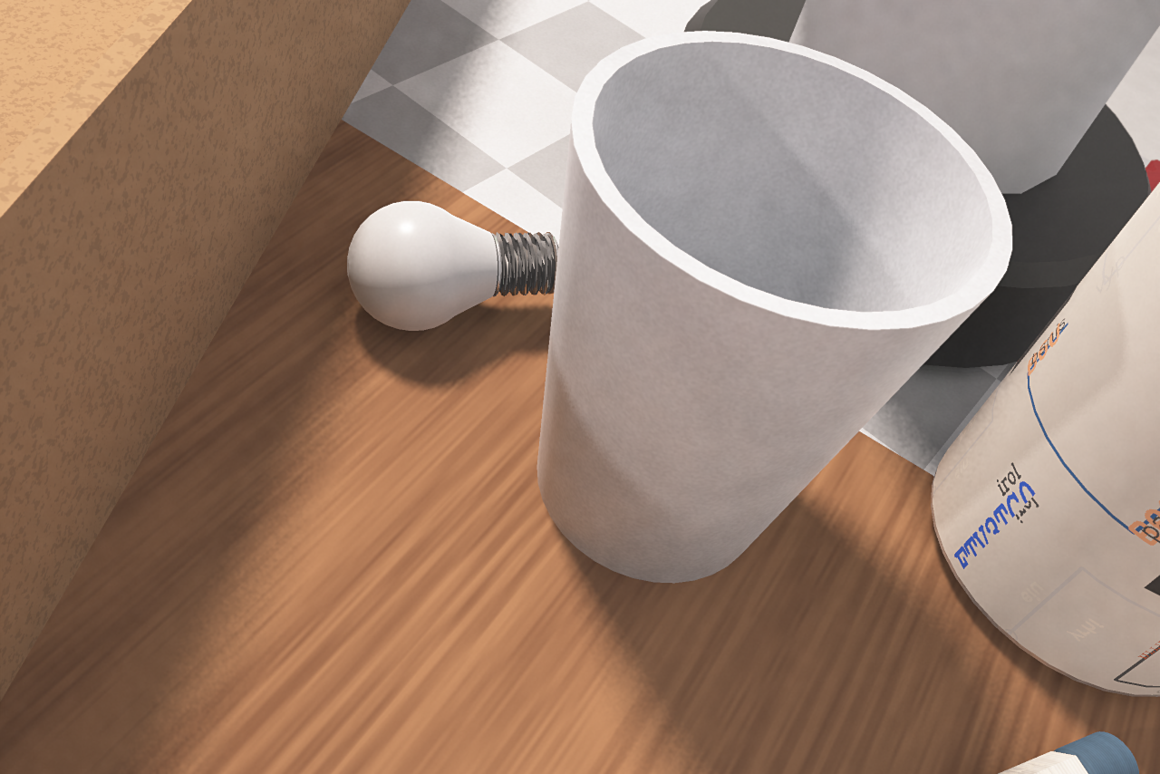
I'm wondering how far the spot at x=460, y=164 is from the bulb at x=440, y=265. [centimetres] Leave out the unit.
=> 6.7
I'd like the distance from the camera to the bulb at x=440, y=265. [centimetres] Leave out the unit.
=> 20.8
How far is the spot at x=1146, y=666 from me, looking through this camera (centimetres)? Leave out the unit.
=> 19.0
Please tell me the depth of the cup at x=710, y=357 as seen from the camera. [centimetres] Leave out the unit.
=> 14.0
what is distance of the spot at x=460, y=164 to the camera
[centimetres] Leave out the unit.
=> 26.6
